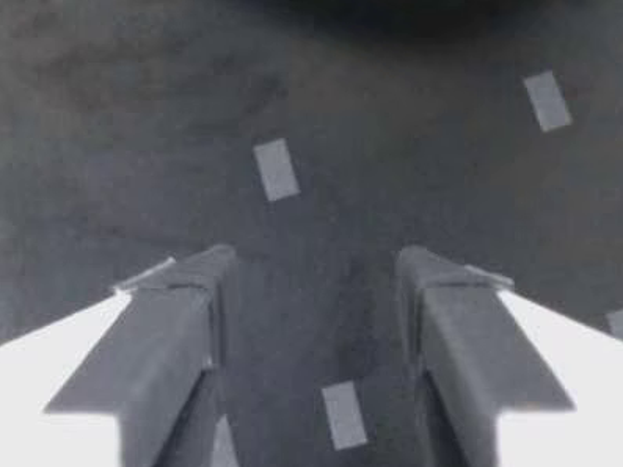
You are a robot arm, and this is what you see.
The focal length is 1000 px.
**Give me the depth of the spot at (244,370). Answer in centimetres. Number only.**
30.2

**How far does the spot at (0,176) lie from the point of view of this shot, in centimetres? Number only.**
31.8

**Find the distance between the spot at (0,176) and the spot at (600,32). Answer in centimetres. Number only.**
19.7

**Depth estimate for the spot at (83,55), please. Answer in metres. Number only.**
0.327

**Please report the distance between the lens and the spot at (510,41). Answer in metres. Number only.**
0.325

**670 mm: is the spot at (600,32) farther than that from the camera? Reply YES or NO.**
NO

